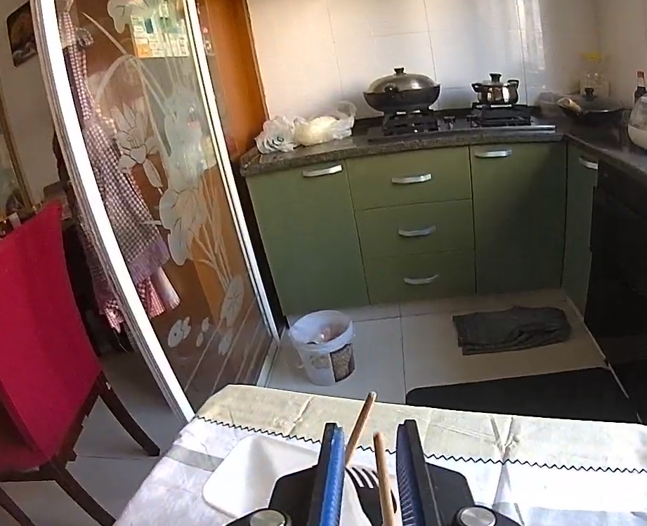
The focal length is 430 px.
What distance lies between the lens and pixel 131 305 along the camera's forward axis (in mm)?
905

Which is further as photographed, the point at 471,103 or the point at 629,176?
the point at 471,103

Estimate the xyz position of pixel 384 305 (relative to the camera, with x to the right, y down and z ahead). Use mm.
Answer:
(274, 188, 1930)

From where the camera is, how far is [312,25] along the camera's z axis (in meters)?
1.894

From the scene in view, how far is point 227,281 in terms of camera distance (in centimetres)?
151.4

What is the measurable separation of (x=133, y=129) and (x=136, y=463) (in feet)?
3.849

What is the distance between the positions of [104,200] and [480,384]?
1.314 metres

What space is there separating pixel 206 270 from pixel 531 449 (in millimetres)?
1159

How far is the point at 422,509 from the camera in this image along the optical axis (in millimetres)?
71

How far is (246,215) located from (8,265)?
1022mm

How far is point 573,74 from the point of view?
177.4 centimetres

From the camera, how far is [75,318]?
1163 mm

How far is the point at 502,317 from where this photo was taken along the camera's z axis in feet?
5.658

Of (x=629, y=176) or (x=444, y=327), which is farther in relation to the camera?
(x=444, y=327)

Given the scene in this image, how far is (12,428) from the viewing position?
3.219ft

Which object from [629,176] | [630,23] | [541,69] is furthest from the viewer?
[541,69]

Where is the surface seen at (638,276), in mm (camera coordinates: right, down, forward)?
(899, 2, 1008)

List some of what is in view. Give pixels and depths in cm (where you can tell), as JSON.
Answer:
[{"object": "chopstick", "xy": [388, 504]}, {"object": "holder", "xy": [241, 475], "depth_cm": 25.8}]
